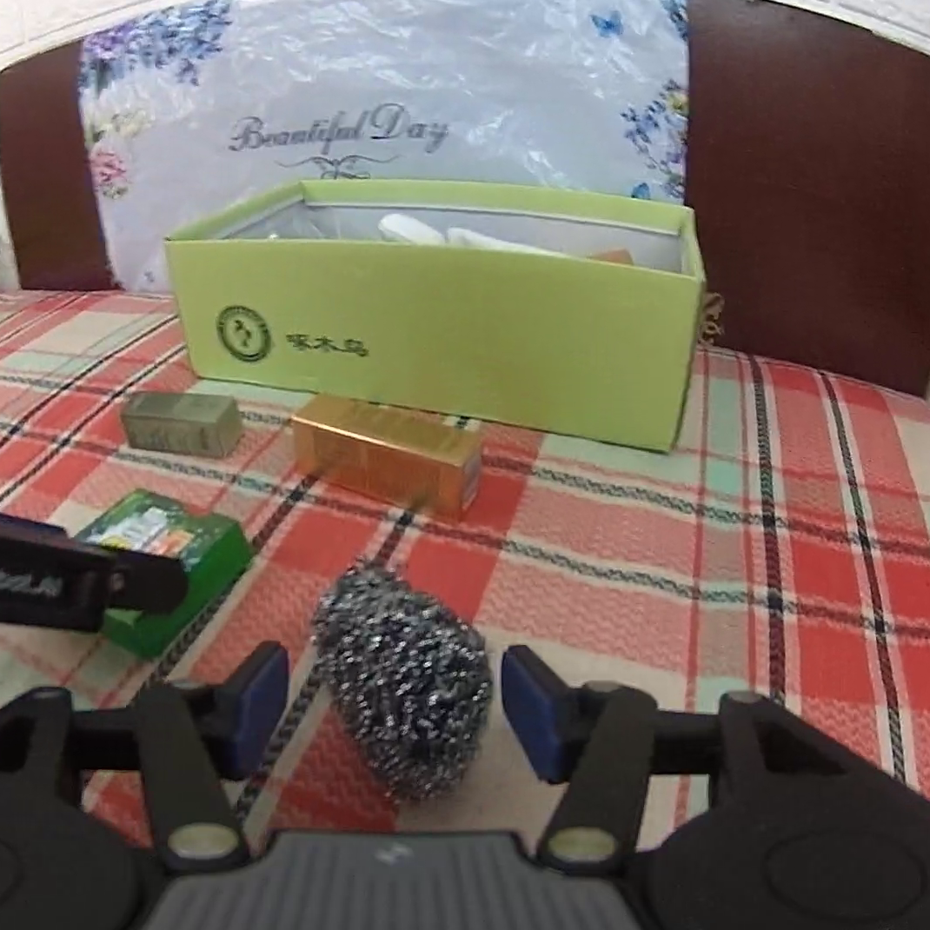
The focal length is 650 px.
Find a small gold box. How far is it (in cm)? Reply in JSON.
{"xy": [392, 455], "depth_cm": 26.2}
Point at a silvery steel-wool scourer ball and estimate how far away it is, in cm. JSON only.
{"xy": [401, 667], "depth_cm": 13.5}
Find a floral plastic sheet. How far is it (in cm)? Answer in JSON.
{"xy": [479, 67], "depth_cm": 34.6}
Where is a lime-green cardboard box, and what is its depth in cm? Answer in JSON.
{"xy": [291, 286], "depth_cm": 31.1}
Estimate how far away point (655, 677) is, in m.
0.20
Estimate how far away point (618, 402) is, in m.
0.28
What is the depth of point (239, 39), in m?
0.38
